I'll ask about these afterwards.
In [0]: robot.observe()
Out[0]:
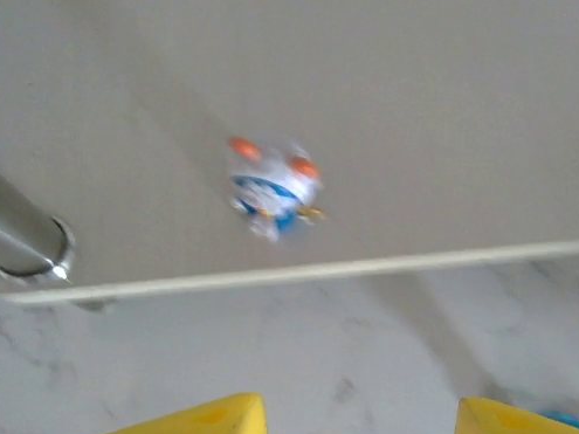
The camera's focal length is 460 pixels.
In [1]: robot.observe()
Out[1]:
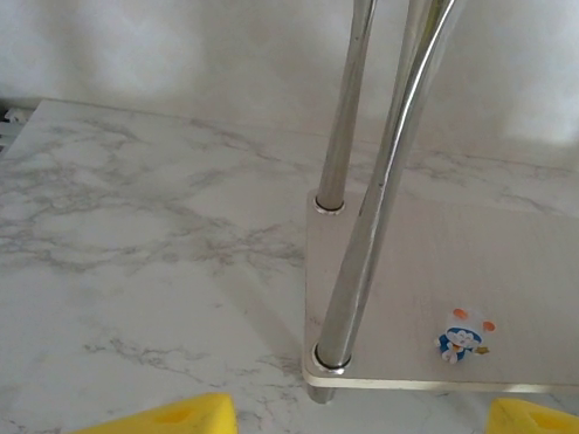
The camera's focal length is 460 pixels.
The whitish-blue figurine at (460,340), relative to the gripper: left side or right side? right
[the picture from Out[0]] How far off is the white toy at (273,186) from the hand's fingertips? The fingertips are 10.0 centimetres from the white toy at (273,186).
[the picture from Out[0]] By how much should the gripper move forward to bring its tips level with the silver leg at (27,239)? 7.6 centimetres in the pointing direction.
